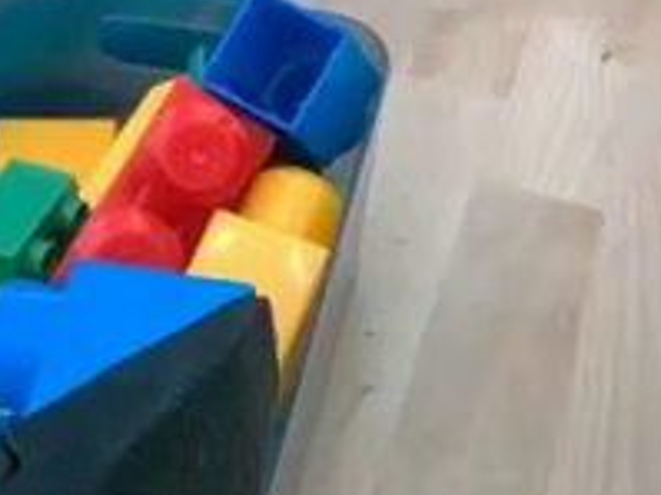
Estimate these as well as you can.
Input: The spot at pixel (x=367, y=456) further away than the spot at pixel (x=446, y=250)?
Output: No
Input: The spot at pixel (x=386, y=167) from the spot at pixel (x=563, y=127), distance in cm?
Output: Best guess: 7.4 centimeters.
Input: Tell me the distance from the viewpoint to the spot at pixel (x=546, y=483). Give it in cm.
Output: The depth is 31.4 centimeters.
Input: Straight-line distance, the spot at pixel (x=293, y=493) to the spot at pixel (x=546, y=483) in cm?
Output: It's about 7.2 centimeters.
